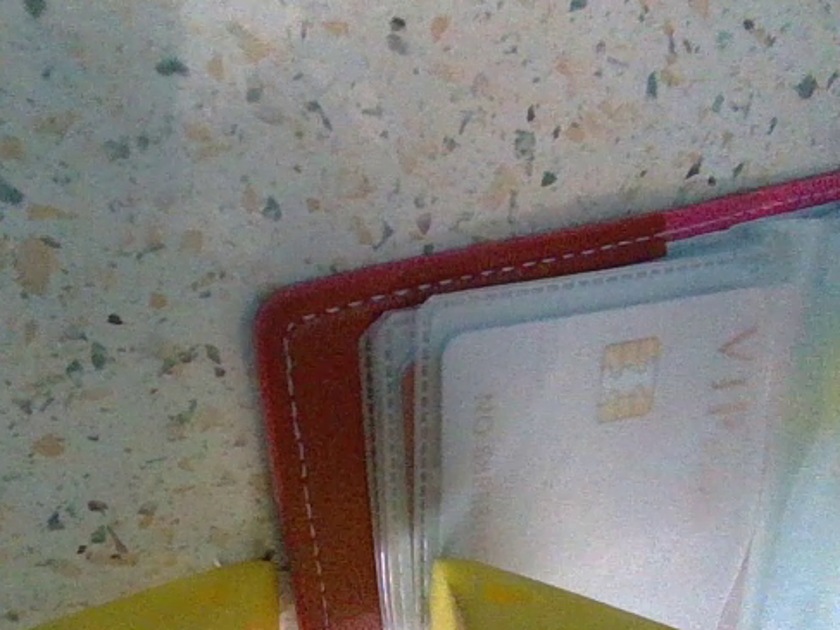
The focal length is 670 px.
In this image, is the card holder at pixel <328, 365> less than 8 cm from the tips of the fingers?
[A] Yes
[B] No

[A] Yes

